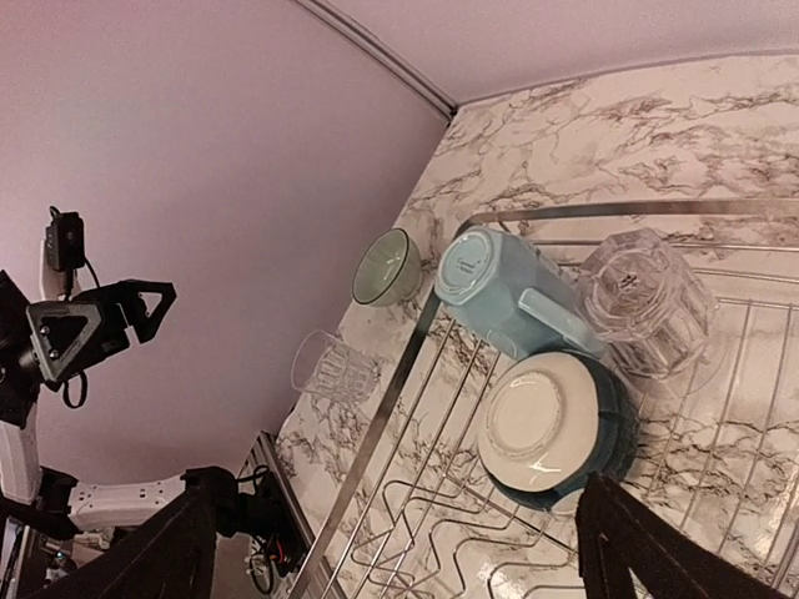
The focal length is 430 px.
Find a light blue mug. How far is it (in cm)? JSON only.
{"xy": [497, 286], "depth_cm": 26.6}
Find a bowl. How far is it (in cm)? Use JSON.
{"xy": [558, 421], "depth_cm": 23.0}
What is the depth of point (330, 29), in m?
0.690
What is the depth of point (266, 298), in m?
0.728
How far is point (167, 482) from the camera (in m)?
0.508
